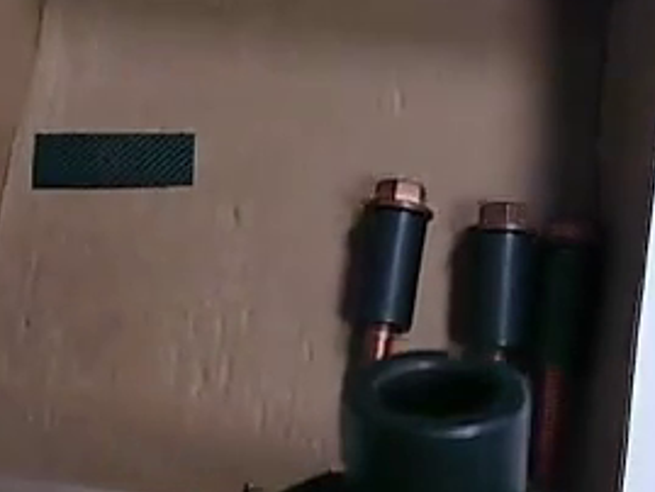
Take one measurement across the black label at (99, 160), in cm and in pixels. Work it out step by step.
Physical span ≈ 4.8 cm
Edge pixels: (32, 160), (193, 160)
Span in pixels = 193 - 32 = 161 px
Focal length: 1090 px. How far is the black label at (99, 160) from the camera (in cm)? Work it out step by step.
Depth = focal length × physical span / span in pixels = 1090 × 4.8 / 161 = 32.5 cm
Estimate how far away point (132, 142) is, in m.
0.329
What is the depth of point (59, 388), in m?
0.318
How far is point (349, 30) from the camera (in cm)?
33.5
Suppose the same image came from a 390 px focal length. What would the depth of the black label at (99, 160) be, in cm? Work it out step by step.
Depth = focal length × physical span / span in pixels = 390 × 4.8 / 161 = 11.6 cm
